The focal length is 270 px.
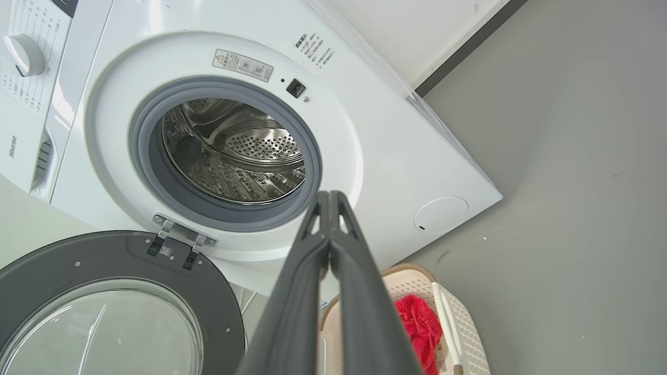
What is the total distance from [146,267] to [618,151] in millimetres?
889

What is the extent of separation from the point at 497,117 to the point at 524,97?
0.242ft

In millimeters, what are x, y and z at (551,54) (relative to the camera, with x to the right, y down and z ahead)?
(548, -334, 677)

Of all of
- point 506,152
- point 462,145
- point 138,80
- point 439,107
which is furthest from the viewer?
point 439,107

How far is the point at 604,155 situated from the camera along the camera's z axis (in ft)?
1.60

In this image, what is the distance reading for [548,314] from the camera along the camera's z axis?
44.0 cm

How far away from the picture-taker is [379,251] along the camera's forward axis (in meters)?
0.65

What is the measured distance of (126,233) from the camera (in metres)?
0.51

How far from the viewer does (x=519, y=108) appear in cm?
67.8

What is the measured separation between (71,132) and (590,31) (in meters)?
1.09

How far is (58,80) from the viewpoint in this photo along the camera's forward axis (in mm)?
373

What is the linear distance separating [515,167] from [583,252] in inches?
8.81

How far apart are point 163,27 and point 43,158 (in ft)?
1.19

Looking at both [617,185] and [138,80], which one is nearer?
[138,80]

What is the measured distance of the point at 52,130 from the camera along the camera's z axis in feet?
1.39

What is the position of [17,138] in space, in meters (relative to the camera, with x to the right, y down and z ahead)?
(-0.553, -0.086, 0.432)

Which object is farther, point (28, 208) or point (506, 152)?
point (28, 208)

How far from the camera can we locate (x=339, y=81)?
1.273 feet

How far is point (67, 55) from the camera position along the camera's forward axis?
352 millimetres

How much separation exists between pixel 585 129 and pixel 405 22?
596 millimetres

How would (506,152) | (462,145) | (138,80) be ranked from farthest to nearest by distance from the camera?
(462,145), (506,152), (138,80)

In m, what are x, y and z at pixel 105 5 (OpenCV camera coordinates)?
(-0.288, -0.229, 0.318)

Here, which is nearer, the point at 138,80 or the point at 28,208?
the point at 138,80
